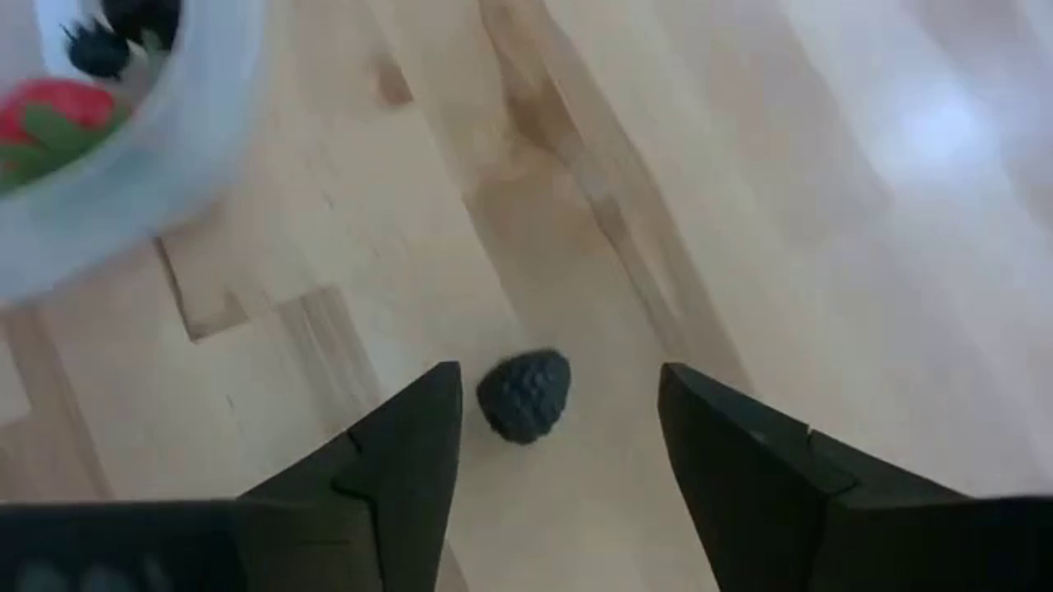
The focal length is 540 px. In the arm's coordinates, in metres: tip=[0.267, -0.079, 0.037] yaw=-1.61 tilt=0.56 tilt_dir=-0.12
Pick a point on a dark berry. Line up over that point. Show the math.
Dark berry: at (525, 395)
Spot straight below the gripper: (555, 391)
Offset right in the image ≈ -0.008 m
Offset up in the image ≈ -0.001 m
Image right, in the arm's axes = (cos(yaw), sin(yaw)) = (cos(-1.61), sin(-1.61)) = (-0.039, -0.999)
Image up, in the arm's axes = (-sin(yaw), cos(yaw)) = (0.999, -0.039)
Move = offset right × image right + offset up × image up = -0.008 × (-0.039, -0.999) + (-0.001) × (0.999, -0.039) = (-0.001, 0.008) m
Goal = tip + move = (0.267, -0.079) + (-0.001, 0.008) = (0.266, -0.071) m
Distance to move = √((-0.001)² + 0.008²) = 0.008 m
Lined up before the move (within 0.02 m)? 0.008 < 0.02, so yes
